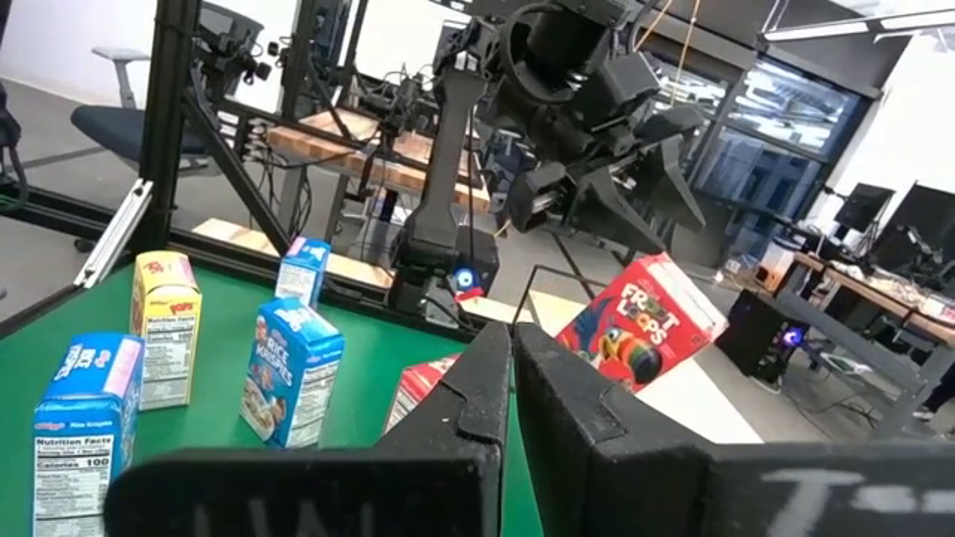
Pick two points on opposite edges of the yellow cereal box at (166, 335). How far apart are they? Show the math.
Real span ≈ 13.8 cm
Edge pixels: (166, 252), (166, 406)
Apparent span = 406 - 252 = 154 px
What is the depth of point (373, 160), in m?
1.69
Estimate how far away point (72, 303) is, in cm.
52.0
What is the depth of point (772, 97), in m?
4.62
